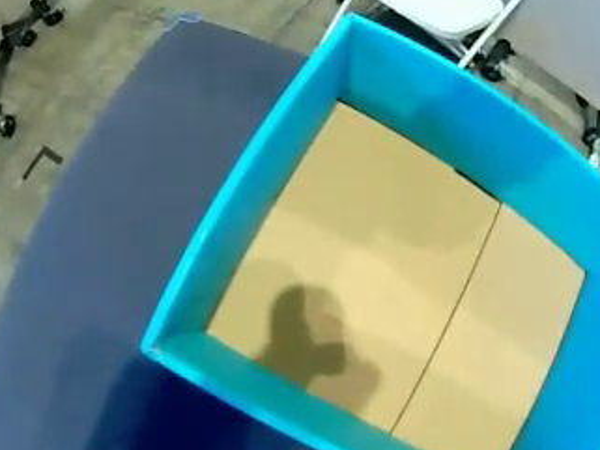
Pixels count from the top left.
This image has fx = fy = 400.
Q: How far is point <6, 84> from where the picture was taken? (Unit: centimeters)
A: 132.5 centimeters.
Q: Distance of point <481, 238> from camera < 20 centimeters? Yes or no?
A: No.
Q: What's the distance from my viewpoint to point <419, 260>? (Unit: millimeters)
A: 384 millimeters.
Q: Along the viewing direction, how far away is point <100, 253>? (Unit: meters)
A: 0.379 meters.
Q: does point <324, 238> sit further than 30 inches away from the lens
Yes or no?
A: No.
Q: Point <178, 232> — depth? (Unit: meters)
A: 0.387 meters.
